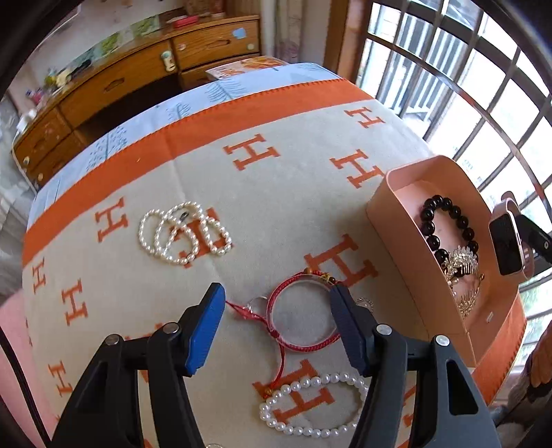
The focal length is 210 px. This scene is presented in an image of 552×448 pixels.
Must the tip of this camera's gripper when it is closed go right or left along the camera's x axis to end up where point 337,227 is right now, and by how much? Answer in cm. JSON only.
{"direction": "right", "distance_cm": 5.4}

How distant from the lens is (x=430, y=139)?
48.0 cm

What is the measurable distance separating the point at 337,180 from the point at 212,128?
16.3 centimetres

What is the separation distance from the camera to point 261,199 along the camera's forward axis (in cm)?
18.8

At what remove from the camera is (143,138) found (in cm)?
23.1

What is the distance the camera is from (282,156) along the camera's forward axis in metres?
0.210

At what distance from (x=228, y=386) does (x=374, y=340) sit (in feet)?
0.385

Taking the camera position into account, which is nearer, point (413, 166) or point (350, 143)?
point (413, 166)

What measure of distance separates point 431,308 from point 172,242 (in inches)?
8.90

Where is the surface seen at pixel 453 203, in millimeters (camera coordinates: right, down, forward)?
(208, -36, 181)

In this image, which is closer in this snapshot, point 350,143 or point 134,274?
point 134,274

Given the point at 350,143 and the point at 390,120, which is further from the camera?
the point at 390,120

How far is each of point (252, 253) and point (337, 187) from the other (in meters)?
0.102

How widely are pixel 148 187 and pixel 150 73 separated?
0.691 m

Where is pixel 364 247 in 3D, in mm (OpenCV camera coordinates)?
(77, 12, 170)

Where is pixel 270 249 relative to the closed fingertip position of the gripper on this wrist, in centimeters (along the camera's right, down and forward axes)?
(-0.3, -2.2, 3.9)

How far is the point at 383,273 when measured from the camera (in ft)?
0.528

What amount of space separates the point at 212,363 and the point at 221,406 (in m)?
0.038

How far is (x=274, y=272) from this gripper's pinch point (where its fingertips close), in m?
0.032

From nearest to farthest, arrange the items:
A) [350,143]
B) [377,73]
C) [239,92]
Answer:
[350,143]
[239,92]
[377,73]

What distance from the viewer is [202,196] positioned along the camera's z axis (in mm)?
191

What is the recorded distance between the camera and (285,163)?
20.6 centimetres

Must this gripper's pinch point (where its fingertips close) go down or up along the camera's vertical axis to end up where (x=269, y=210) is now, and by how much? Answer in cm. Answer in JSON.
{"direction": "up", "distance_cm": 5.6}

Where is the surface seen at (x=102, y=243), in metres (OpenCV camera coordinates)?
(-0.182, 0.010, 0.170)

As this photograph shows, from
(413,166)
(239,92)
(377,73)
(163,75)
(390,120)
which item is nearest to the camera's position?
(413,166)

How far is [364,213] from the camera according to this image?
7.24 inches

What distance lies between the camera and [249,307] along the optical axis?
15.0 cm
